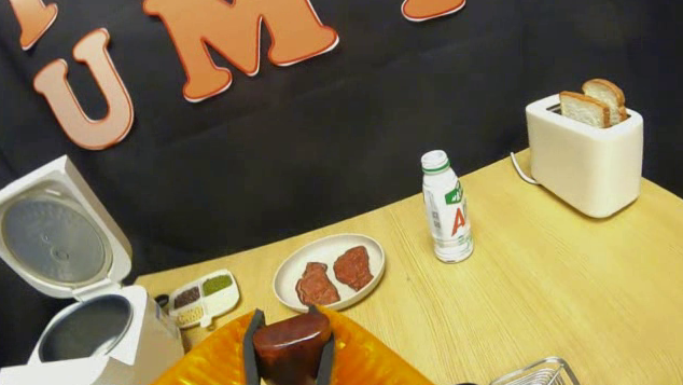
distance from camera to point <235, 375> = 3.6 in.
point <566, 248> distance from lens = 16.3 in.
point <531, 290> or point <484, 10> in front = Point <531, 290>.
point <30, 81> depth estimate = 24.2 in.
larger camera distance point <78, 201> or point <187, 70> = Point <187, 70>.
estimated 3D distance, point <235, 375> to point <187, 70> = 29.0 in.
